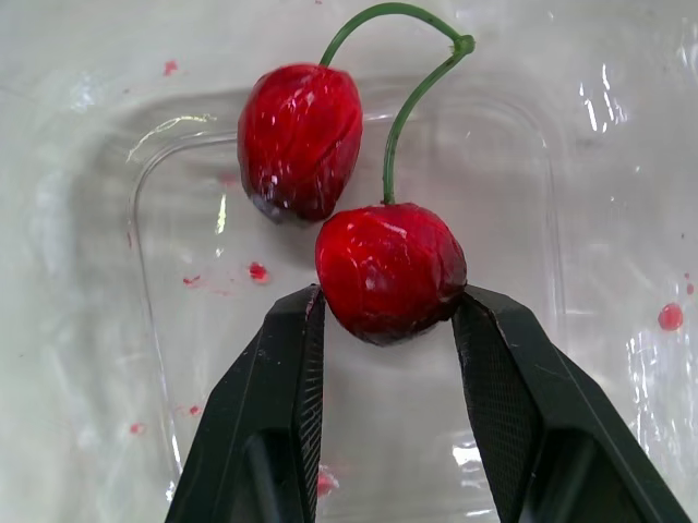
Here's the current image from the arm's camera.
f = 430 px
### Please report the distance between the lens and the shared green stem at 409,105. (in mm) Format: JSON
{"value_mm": 104}

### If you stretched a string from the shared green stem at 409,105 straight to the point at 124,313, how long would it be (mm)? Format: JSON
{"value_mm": 91}

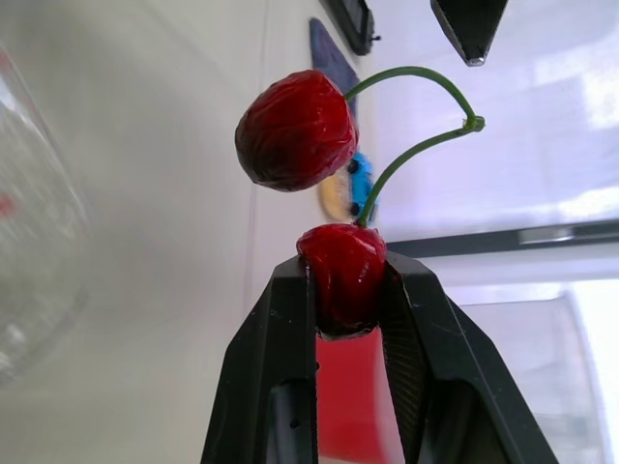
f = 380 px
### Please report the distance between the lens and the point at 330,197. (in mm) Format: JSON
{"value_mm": 488}

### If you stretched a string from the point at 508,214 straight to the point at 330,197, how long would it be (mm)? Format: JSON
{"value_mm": 449}

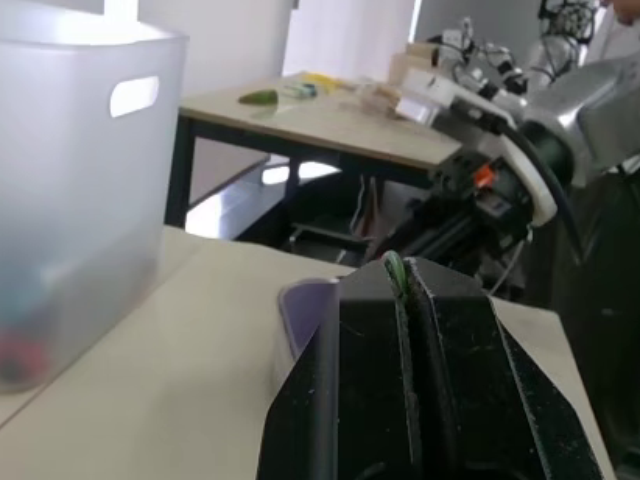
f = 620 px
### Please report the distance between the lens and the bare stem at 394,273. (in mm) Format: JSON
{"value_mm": 86}

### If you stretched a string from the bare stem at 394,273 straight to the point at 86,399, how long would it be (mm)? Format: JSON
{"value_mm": 379}

